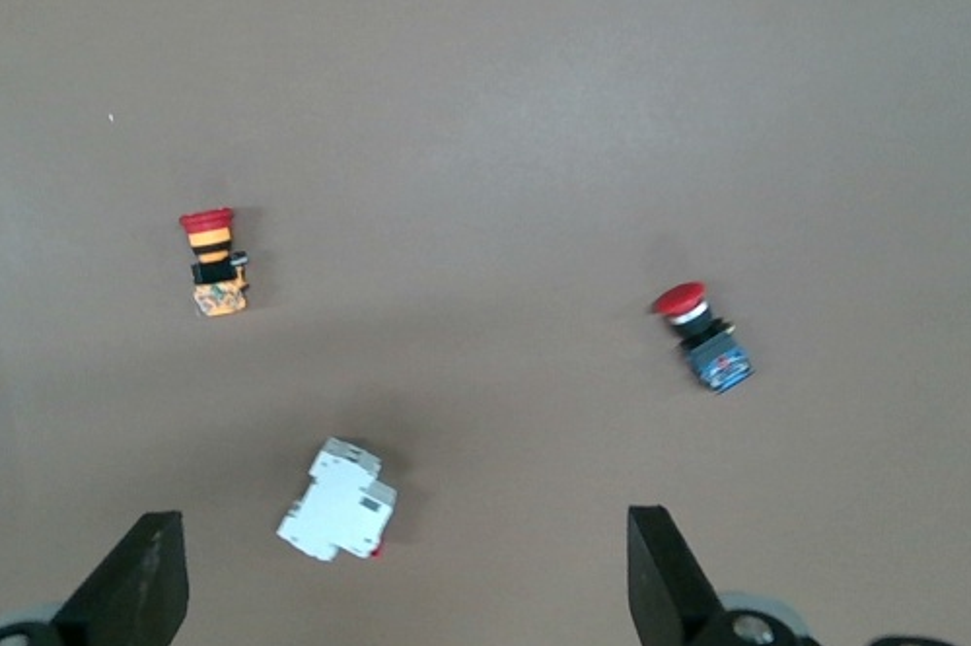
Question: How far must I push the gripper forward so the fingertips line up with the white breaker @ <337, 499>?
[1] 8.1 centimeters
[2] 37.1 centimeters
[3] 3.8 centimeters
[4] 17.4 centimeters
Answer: 2

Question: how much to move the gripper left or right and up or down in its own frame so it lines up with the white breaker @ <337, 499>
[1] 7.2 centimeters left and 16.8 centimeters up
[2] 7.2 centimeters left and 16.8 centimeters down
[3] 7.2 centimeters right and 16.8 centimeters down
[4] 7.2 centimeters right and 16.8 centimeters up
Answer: 2

